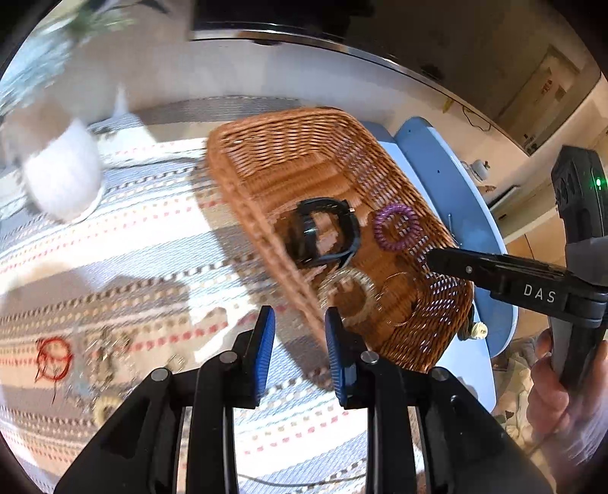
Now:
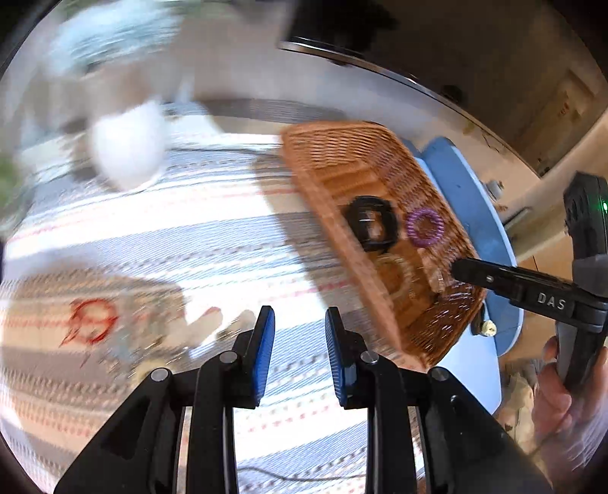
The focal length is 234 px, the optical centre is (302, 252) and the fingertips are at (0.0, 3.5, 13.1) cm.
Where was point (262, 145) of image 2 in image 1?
[201, 150]
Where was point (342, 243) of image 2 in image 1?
[278, 265]
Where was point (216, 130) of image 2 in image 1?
[154, 141]
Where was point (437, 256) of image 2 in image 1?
[413, 259]
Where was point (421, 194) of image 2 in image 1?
[390, 186]
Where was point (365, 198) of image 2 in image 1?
[314, 201]
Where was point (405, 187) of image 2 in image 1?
[371, 179]
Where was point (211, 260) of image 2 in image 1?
[150, 289]
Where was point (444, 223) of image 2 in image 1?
[419, 219]
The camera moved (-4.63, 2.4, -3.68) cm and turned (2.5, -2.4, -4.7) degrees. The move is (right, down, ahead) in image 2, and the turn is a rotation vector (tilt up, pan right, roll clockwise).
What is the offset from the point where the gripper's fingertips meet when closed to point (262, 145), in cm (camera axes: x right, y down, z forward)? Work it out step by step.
Match in image 1: (201, 150)
Lens distortion: too large to triangulate
Depth by eye ≈ 29.2 cm
Right of the camera ≈ -5.5 cm
Down from the camera ≈ -14.6 cm
Offset = (right, down, depth) − fingertips = (-5.5, -14.6, 29.2) − (0.0, 3.5, 13.1) = (-5.5, -18.1, 16.1) cm
Is that point where the fingertips would close? no
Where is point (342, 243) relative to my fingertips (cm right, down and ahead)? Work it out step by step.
Match in image 1: (278, 265)
Lens distortion: small
Without the rotation = (278, 265) rotated by (-2.5, 2.4, 4.7) degrees = (286, 274)
Disparity in x = 286 − 342 = -56 px
Pixels from centre = 286 − 302 = -16 px
Depth = (focal length × move right − pixels from centre × move ahead) / disparity = (234 × (-4.63) − (-16) × (-3.68)) / (-56) = (-1083.42 − 58.88) / (-56) = -1142.3 / (-56) = 20.4 cm
Right of the camera = (x − centre x) × depth / focal length = (342 − 302) × 20.4 / 234 = 3.5 cm
Down from the camera = (y − centre y) × depth / focal length = (243 − 252) × 20.4 / 234 = -0.8 cm
Offset = (right, down, depth) − fingertips = (3.5, -0.8, 20.4) − (0.0, 3.5, 13.1) = (3.5, -4.3, 7.3) cm
Is that point where the fingertips would close? no
